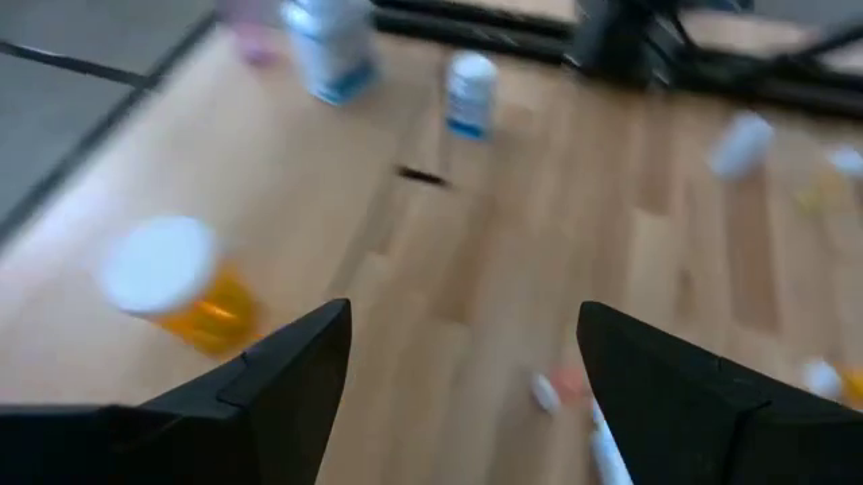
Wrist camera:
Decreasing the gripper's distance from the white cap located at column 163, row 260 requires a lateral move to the left.
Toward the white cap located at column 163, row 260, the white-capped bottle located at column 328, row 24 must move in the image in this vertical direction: down.
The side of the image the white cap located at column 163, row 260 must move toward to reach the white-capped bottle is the right.
